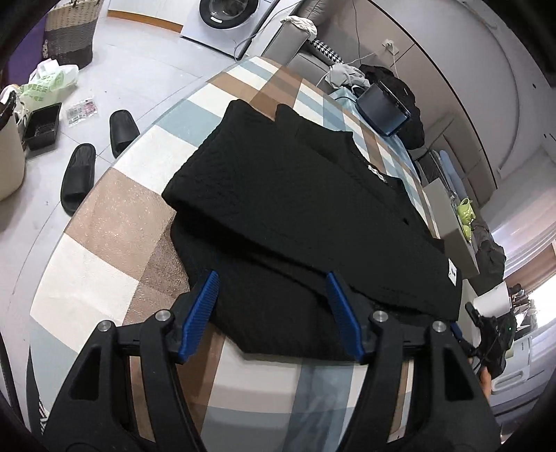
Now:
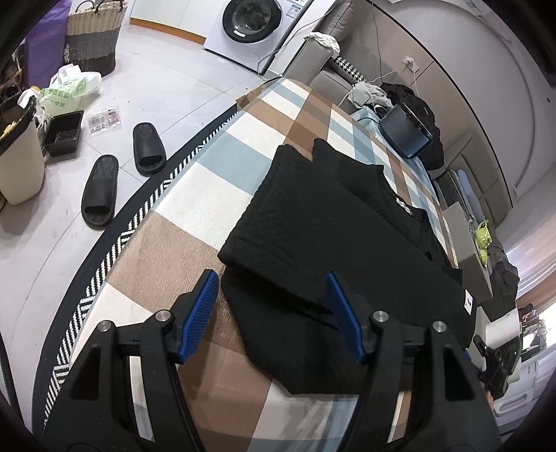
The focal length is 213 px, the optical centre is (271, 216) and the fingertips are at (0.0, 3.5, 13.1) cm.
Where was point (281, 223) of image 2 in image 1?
[224, 163]
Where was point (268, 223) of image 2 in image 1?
[210, 163]
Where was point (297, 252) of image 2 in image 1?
[243, 193]
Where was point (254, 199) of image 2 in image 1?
[201, 146]
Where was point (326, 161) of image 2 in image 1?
[288, 124]
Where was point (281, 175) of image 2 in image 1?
[230, 124]
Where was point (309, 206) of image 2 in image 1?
[259, 153]
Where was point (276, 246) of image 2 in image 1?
[217, 183]
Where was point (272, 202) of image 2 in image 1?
[217, 146]
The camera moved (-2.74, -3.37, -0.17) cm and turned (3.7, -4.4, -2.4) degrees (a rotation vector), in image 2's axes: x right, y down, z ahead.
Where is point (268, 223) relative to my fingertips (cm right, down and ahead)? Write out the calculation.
In image 1: (210, 163)
Lens distortion: small
With the camera's turn undone = (210, 163) rotated by (-3.7, 4.4, 2.4) degrees = (230, 176)
Shift in y = 176 − 223 = -47 px
Pixels from centre = 176 − 216 = -40 px
Depth = (focal length × move down − pixels from centre × move ahead) / shift = (213 × (-3.37) − (-40) × (-0.17)) / (-47) = (-717.81 − 6.8) / (-47) = -724.61 / (-47) = 15.4 cm
Right of the camera = (x − centre x) × depth / focal length = (268 − 271) × 15.4 / 213 = -0.2 cm
Down from the camera = (y − centre y) × depth / focal length = (223 − 216) × 15.4 / 213 = 0.5 cm
From the fingertips = (right, down, depth) − fingertips = (-0.2, 0.5, 15.4) − (0.0, 3.5, 13.1) = (-0.2, -3.0, 2.3) cm
Between the fingers? no
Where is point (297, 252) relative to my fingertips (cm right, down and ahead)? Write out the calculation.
In image 1: (243, 193)
Lens distortion: small
With the camera's turn undone = (243, 193) rotated by (-3.7, 4.4, 2.4) degrees = (260, 206)
Shift in y = 206 − 252 = -46 px
Pixels from centre = 206 − 216 = -10 px
Depth = (focal length × move down − pixels from centre × move ahead) / shift = (213 × (-3.37) − (-10) × (-0.17)) / (-46) = (-717.81 − 1.7) / (-46) = -719.51 / (-46) = 15.6 cm
Right of the camera = (x − centre x) × depth / focal length = (297 − 271) × 15.6 / 213 = 1.9 cm
Down from the camera = (y − centre y) × depth / focal length = (252 − 216) × 15.6 / 213 = 2.6 cm
From the fingertips = (right, down, depth) − fingertips = (1.9, 2.6, 15.6) − (0.0, 3.5, 13.1) = (1.9, -0.9, 2.5) cm
Between the fingers? no
